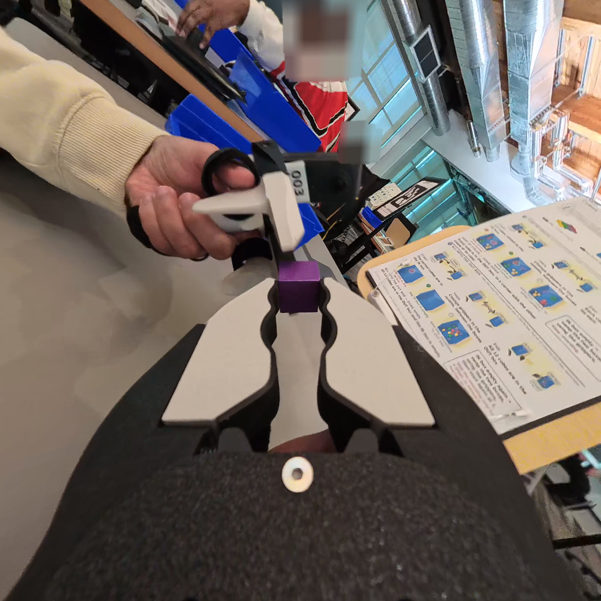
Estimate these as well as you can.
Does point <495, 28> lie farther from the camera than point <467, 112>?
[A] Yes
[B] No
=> B
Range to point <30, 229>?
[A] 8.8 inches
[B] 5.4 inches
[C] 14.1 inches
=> A
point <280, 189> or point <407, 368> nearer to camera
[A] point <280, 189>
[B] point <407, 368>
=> B
